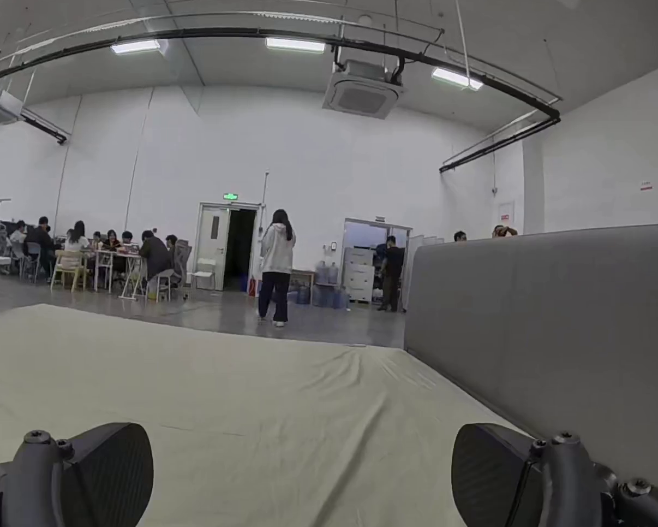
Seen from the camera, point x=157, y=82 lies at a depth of 21 feet.
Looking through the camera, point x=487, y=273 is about 3 feet away.
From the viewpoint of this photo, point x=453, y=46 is 15 feet away.
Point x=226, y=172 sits 23 feet from the camera.
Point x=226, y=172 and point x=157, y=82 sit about 11 feet from each other.
